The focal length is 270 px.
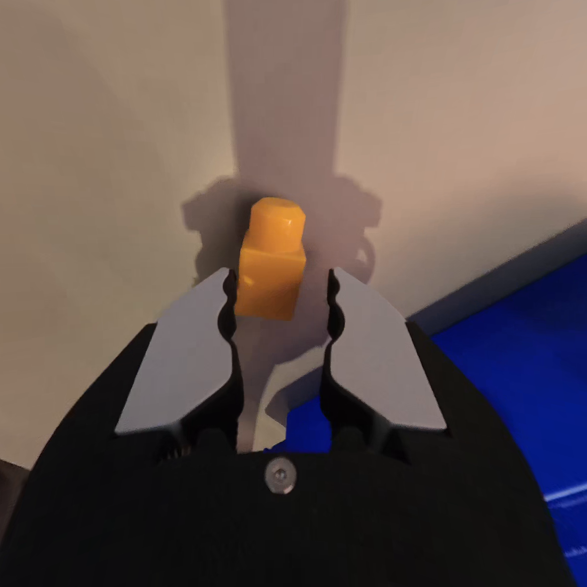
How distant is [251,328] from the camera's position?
0.614 ft

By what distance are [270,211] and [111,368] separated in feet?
0.272

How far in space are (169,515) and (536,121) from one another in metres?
0.202

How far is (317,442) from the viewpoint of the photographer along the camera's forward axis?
0.624 feet

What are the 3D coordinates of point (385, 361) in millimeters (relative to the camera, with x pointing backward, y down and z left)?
(-80, 20, -27)

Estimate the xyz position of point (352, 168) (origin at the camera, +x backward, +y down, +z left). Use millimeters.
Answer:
(-138, -64, -30)

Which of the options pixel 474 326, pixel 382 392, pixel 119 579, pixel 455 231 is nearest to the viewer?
pixel 119 579

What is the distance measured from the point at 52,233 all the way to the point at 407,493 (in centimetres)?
19.1

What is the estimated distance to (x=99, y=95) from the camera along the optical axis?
0.114 m

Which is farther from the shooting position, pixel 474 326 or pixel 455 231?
pixel 474 326

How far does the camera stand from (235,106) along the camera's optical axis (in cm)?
12.0

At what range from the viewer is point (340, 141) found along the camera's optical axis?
131mm

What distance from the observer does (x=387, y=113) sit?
126mm

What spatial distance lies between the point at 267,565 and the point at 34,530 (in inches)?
1.61

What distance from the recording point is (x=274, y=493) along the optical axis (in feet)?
0.162

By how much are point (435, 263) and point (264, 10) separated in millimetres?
152

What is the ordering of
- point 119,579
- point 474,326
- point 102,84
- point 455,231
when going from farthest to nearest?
1. point 474,326
2. point 455,231
3. point 102,84
4. point 119,579

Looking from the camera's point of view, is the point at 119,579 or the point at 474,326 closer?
the point at 119,579

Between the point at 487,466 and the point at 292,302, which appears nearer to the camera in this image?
the point at 487,466

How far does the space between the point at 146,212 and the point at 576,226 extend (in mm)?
245

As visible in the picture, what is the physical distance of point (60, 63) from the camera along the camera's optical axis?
107mm

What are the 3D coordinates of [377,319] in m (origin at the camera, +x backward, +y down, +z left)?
(-0.096, 0.009, -0.029)

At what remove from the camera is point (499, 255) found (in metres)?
0.170
